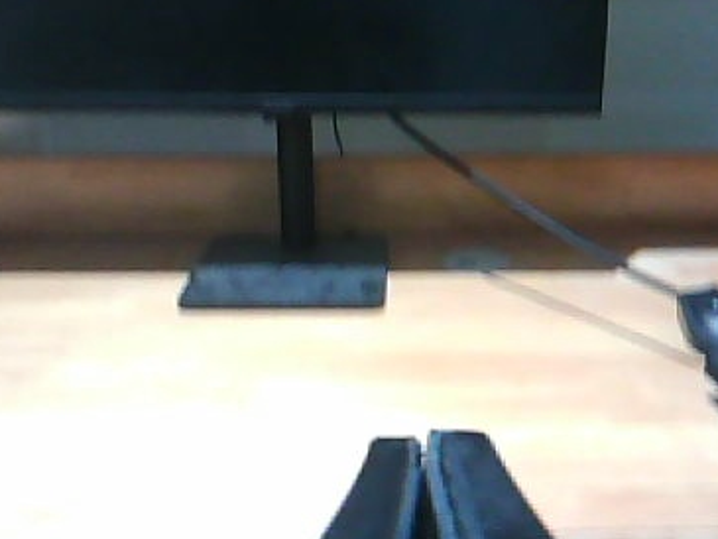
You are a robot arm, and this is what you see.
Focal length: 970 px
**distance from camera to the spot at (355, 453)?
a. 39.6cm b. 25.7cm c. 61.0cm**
c

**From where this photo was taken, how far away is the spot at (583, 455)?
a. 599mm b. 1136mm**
a

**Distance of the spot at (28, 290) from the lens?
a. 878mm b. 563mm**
a

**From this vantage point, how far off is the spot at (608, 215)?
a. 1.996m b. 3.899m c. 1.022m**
c

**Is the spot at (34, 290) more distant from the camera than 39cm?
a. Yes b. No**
a

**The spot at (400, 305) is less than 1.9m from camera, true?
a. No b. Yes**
b

